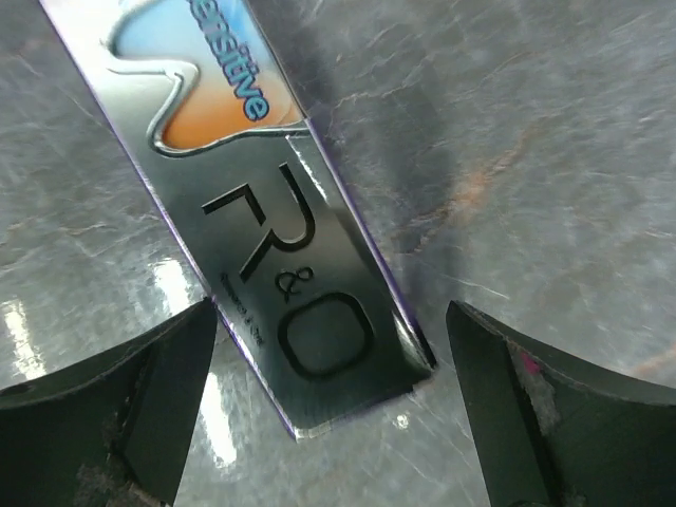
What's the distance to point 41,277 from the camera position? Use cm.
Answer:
~15.3cm
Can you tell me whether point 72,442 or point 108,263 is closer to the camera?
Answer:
Point 72,442
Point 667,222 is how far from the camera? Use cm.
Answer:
~16.2cm
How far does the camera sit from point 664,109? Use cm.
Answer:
~15.6cm
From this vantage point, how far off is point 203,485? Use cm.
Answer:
~16.8cm
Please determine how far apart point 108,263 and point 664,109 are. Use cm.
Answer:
~21.9cm
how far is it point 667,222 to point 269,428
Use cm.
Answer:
~17.9cm
